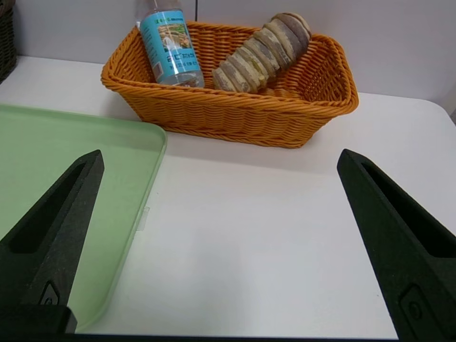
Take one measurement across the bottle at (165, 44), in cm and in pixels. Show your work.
Actual size ≈ 6.0 cm
Edges: (146, 51), (189, 37)
Size in the image = sqrt((189 - 146)^2 + (51 - 37)^2) = 45 px
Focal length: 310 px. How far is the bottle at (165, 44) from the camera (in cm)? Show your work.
Distance from the camera = focal length * actual size / size in the image = 310 * 6.0 / 45 = 41.3 cm
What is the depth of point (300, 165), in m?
0.392
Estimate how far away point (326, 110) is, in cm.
31.6
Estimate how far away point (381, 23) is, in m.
0.428
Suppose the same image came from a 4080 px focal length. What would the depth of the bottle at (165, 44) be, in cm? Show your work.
Distance from the camera = focal length * actual size / size in the image = 4080 * 6.0 / 45 = 544.0 cm
